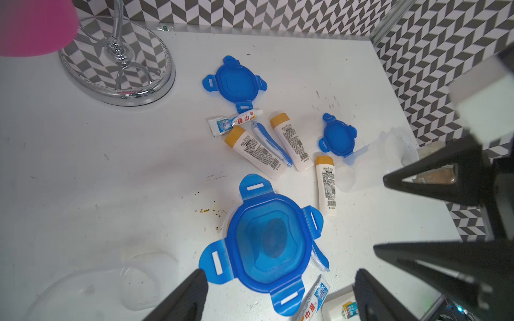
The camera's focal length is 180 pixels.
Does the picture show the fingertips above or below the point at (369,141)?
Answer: Below
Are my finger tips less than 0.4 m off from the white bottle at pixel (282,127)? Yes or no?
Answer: Yes
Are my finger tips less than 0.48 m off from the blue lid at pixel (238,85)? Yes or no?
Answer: Yes
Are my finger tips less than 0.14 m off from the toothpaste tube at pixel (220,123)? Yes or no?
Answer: No
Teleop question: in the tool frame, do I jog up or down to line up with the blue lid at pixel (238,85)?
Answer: Up
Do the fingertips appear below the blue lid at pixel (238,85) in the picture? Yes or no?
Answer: Yes
